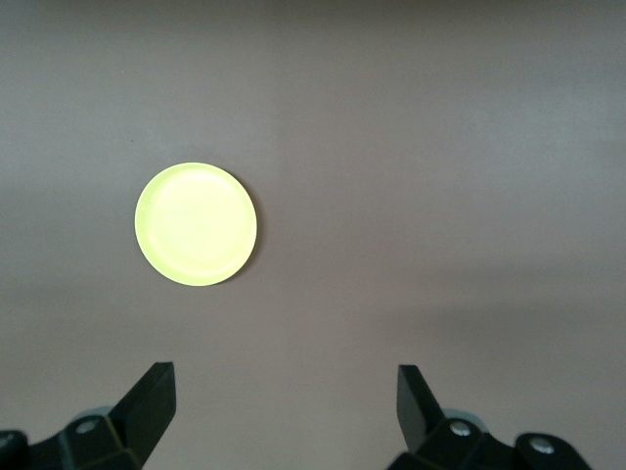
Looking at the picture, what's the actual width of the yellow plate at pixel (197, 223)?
187 millimetres
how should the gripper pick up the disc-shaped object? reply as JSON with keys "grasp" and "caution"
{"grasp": "pinch it by the rim", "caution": "approach slowly and don't press down hard on it"}
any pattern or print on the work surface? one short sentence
No, the surface is plain grey with only soft shading.
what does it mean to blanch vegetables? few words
Boil briefly, then chill in ice water
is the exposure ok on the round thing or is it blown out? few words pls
Overexposed, close to blown out
